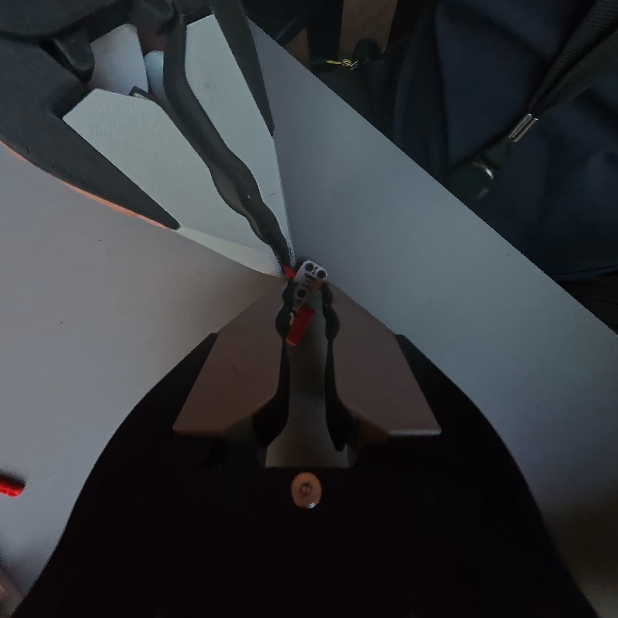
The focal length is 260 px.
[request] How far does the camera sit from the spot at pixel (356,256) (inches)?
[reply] 6.3 inches
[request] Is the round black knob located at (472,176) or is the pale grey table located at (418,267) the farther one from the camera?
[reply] the round black knob
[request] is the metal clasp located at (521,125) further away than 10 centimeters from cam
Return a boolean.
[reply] true
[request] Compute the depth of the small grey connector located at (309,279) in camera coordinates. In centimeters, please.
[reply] 15.0 centimeters
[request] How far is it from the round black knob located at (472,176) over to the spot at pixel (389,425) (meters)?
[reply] 0.219 meters
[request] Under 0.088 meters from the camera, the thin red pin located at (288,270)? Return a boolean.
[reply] false
